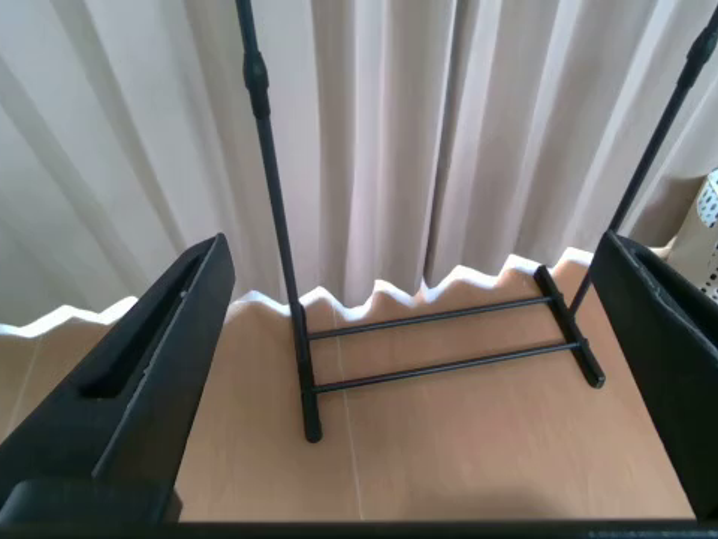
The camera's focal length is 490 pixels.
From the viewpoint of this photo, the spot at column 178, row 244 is 1.24 m away.
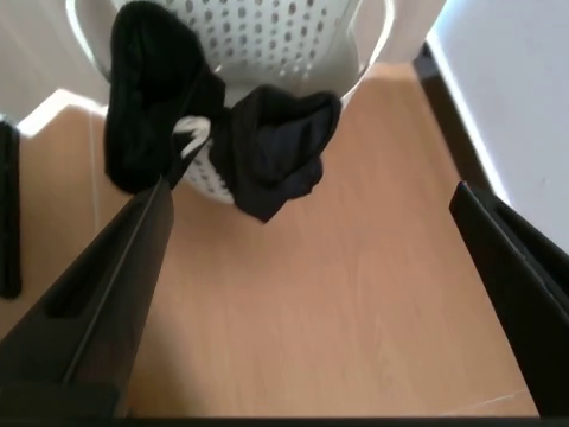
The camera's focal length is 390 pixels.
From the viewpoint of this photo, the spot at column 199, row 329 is 0.76 m away.
